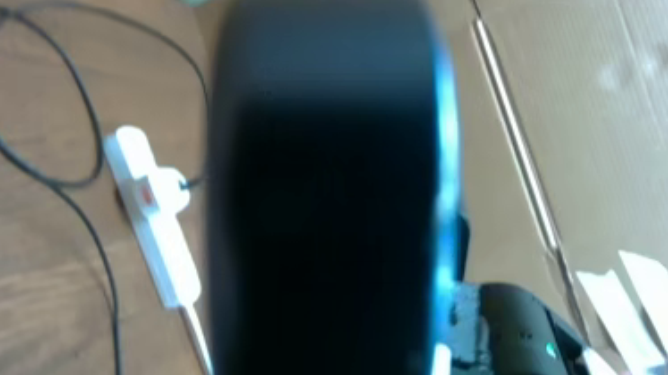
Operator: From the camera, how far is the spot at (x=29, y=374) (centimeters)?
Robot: That's 43.3 cm.
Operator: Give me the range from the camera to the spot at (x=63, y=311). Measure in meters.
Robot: The depth is 0.489 m.
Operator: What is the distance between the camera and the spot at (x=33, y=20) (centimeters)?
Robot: It's 58.7 cm away.
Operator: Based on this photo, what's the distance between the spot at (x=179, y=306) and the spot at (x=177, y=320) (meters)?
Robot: They're about 0.016 m apart.
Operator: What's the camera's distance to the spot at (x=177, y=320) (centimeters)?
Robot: It's roughly 65.0 cm from the lens.
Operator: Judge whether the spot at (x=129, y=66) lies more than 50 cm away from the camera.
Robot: Yes.
